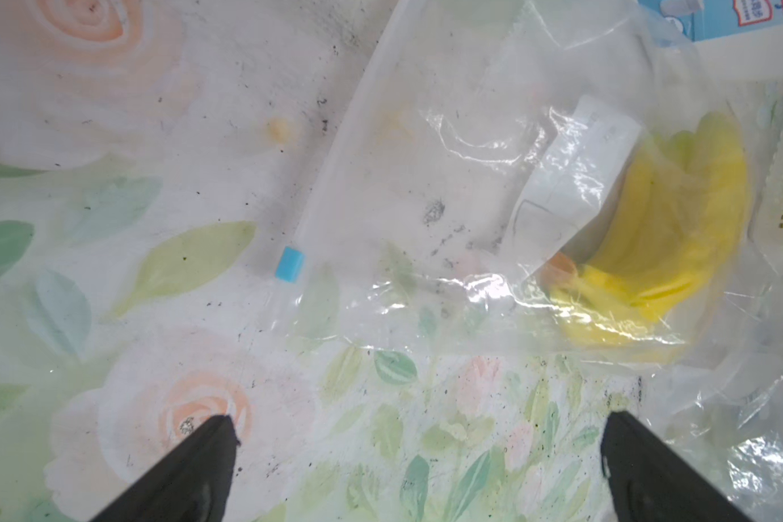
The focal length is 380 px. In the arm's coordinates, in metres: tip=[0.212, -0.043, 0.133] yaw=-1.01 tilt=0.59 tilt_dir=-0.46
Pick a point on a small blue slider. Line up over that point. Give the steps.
Small blue slider: pixel (290, 265)
Where the gripper would land: (307, 286)
Offset right in the picture ~ -0.010 m
Offset up in the picture ~ 0.014 m
Picture right, in the arm's axes = (cos(yaw), sin(yaw)) = (cos(-1.01), sin(-1.01)) = (0.532, -0.847)
Picture up, in the arm's axes = (-sin(yaw), cos(yaw)) = (0.847, 0.532)
Move = offset right * picture right + offset up * picture up = -0.010 * (0.532, -0.847) + 0.014 * (0.847, 0.532) = (0.007, 0.016) m
Target = tip + move = (0.212, -0.043) + (0.007, 0.016) = (0.219, -0.027) m
Length of the move = sqrt(0.007**2 + 0.016**2) = 0.017 m
Lined up before moving (within 0.02 m)? 0.017 < 0.02, so yes
